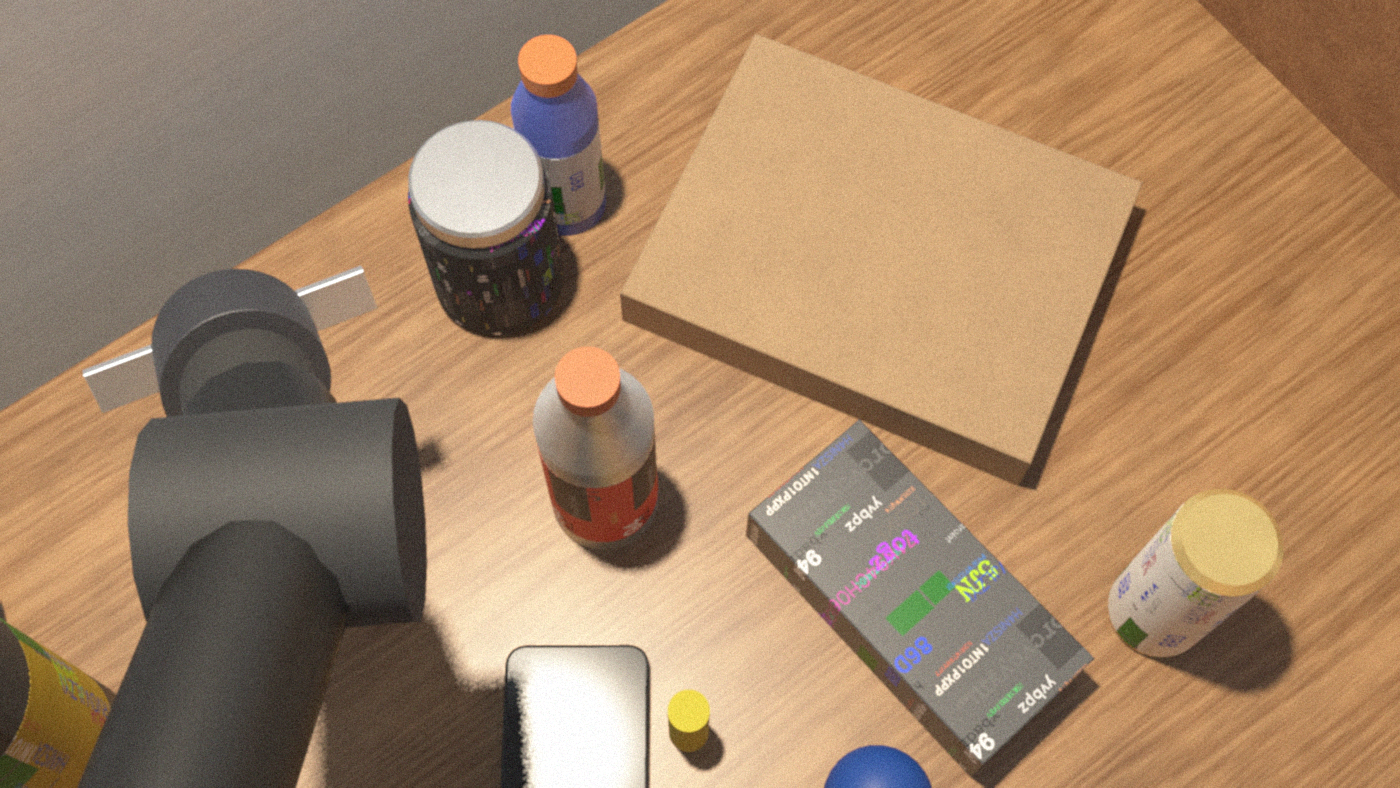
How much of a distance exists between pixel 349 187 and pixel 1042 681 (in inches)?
24.33

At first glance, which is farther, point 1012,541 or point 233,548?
point 1012,541

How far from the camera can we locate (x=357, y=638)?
887 mm

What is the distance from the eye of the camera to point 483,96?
3.910 feet

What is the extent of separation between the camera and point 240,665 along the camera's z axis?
1.740ft

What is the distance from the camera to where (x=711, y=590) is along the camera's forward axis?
0.899m

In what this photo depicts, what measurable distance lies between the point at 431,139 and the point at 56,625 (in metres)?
0.333

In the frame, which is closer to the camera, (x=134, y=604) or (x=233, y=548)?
(x=233, y=548)

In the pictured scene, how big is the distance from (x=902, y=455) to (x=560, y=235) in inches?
9.54

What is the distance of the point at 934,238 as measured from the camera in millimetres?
939

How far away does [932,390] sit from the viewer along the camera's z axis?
90.3 cm

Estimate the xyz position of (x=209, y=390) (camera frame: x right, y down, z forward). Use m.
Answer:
(-0.193, -0.001, 0.644)

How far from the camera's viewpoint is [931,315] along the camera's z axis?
0.920 metres

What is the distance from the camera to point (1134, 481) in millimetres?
925

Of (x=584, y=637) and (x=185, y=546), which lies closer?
(x=185, y=546)

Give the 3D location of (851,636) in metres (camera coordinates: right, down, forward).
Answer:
(0.080, 0.128, 0.868)

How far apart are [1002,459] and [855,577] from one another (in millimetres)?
111
